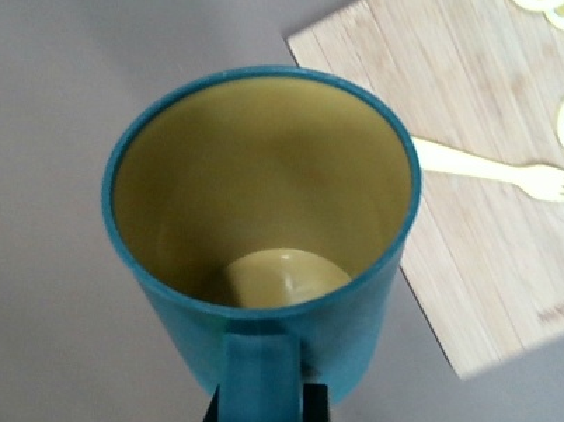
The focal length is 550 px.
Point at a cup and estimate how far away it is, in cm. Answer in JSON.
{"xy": [263, 188], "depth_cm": 19.6}
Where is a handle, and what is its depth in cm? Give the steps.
Pixel: (260, 407)
Edges: (219, 414), (300, 414)
Size in pixels = 300 - 219 = 81 px
Actual size ≈ 1.8 cm
Distance = focal length · actual size / size in pixels = 550 · 1.8 / 81 = 12.2 cm
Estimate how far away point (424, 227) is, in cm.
44.9
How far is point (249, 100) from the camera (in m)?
0.17
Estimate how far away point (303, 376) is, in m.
0.15
